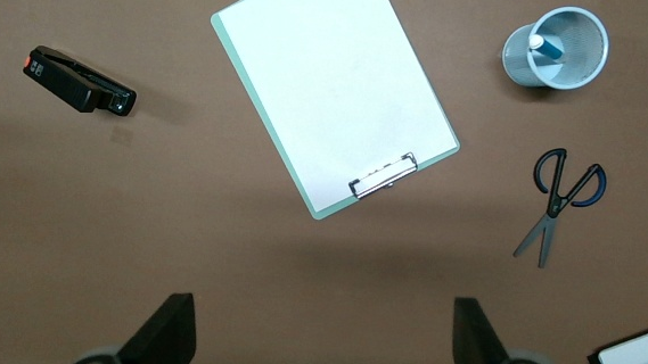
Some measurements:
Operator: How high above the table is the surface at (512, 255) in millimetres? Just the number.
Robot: 0
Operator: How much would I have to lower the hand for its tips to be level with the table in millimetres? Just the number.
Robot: 433
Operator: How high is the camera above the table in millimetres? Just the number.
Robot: 591
